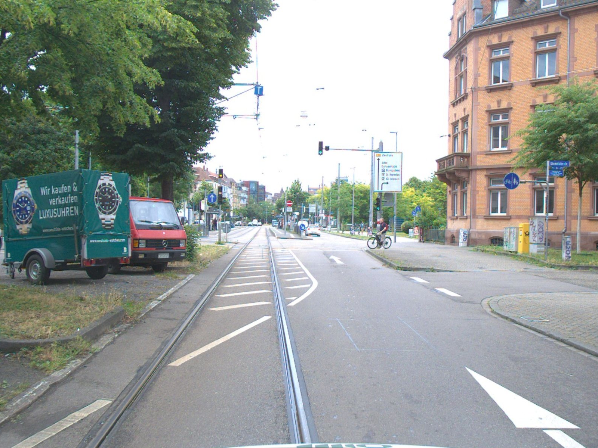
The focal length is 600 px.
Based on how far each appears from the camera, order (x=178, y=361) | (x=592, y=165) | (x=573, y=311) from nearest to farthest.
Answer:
(x=178, y=361) → (x=573, y=311) → (x=592, y=165)

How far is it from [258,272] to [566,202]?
21975mm

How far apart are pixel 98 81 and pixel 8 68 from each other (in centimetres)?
124

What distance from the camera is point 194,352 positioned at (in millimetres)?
7069

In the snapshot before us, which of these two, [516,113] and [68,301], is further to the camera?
[516,113]

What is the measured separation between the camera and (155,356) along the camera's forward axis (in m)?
6.91

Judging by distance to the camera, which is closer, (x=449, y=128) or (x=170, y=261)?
(x=170, y=261)

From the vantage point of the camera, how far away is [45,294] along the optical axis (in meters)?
10.7

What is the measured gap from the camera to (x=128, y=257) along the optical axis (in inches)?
534

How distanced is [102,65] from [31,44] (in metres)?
2.17

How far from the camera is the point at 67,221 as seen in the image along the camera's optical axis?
12.8m

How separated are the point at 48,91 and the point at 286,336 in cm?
502

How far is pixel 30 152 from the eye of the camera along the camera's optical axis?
172ft

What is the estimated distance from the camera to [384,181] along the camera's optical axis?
37.5m

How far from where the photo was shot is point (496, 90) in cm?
3569

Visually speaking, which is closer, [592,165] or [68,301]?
[68,301]

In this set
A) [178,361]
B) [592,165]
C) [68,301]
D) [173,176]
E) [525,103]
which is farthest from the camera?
[525,103]

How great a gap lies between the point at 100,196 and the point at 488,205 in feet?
91.5

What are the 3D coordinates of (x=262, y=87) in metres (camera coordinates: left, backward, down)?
(1.25, -20.91, -4.51)

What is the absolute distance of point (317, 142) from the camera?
37515 mm

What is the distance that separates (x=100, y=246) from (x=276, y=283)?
4.40m

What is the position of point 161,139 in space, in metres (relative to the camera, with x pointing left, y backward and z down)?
(4.04, -17.78, -2.37)

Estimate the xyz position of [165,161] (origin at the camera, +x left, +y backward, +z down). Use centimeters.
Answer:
(402, -1826, -180)
